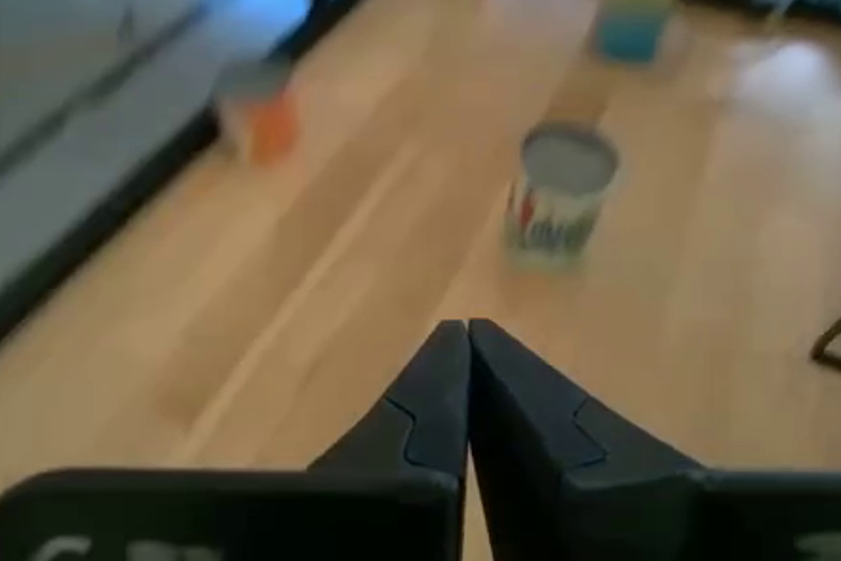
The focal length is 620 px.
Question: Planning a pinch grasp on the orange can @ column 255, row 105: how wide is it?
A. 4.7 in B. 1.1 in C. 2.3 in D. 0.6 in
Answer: C.

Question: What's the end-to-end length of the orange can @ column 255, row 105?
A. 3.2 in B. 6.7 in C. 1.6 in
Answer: A.

